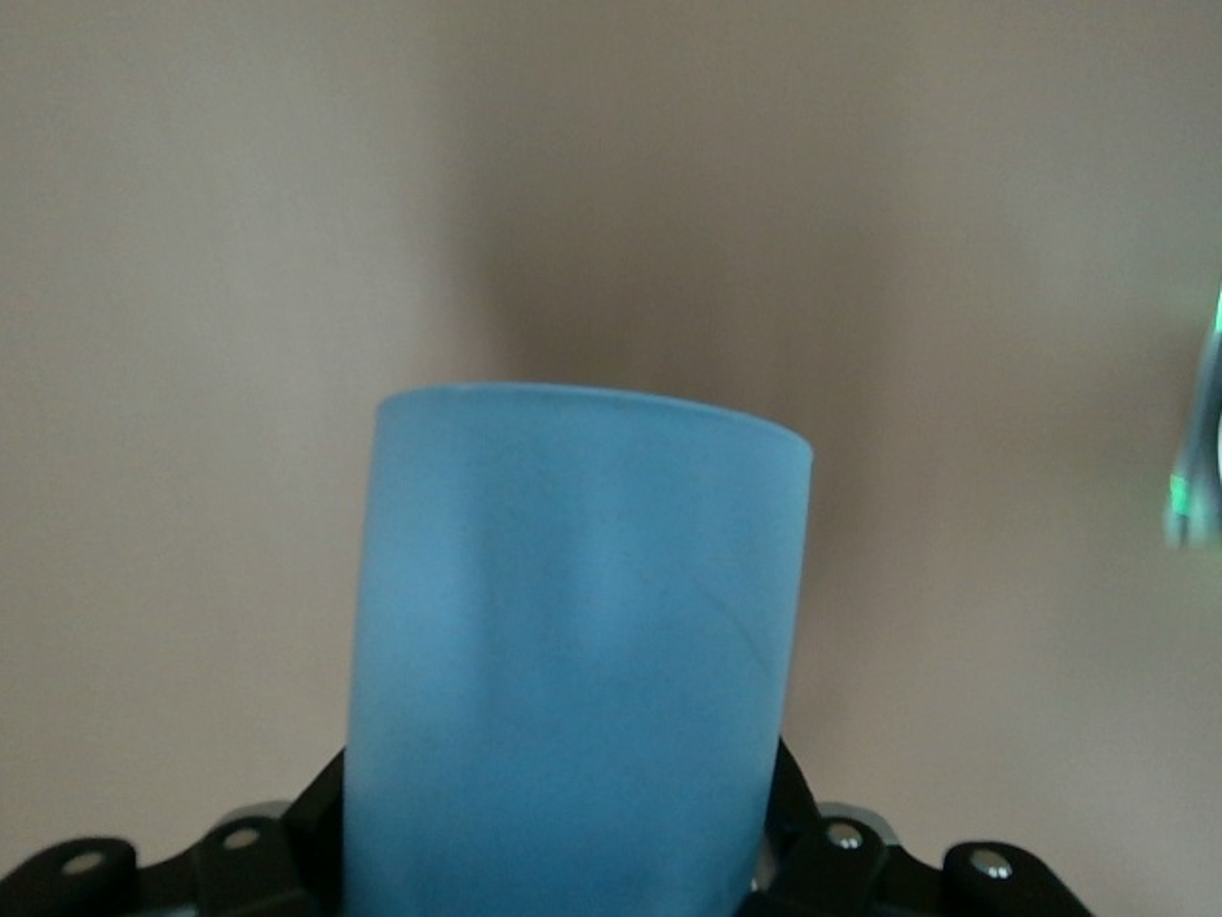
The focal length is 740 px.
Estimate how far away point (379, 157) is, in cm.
33.7
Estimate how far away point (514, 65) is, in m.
0.340
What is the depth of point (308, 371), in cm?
35.4
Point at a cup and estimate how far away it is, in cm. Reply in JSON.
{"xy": [583, 562], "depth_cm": 10.1}
